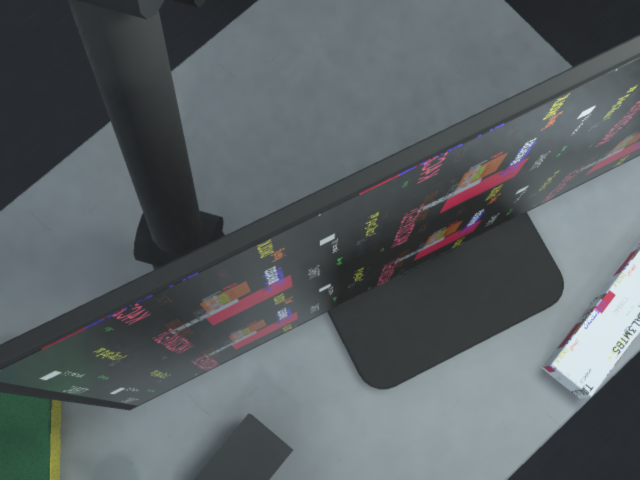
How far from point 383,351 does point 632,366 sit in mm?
814

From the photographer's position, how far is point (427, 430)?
85.2 centimetres

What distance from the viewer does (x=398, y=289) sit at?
2.857 ft

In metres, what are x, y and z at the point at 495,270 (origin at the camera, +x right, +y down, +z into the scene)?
(0.170, 0.030, 0.875)

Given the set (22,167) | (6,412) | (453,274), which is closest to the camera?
(6,412)

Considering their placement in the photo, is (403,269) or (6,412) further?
(6,412)

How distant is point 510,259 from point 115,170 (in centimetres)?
40.1

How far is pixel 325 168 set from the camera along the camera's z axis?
0.907 metres

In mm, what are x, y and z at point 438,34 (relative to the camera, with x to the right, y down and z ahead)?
(123, -213, 938)

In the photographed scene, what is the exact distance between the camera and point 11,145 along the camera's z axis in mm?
1597

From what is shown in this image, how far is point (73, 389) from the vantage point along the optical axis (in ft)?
1.742

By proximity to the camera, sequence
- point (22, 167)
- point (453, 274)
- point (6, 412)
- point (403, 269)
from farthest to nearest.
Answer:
point (22, 167) → point (453, 274) → point (6, 412) → point (403, 269)

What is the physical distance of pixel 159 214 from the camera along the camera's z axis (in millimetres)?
678

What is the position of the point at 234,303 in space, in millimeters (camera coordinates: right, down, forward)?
(-49, 37, 521)

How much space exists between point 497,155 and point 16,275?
0.563 meters

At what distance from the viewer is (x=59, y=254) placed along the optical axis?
887mm

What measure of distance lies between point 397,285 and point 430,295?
33mm

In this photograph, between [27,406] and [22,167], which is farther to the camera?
[22,167]

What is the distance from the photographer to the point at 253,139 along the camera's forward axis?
0.913 metres

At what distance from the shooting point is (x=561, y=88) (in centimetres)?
41.8

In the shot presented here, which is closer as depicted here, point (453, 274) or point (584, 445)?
point (453, 274)

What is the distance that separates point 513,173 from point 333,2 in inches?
17.56

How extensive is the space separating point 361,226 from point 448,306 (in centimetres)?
39.8
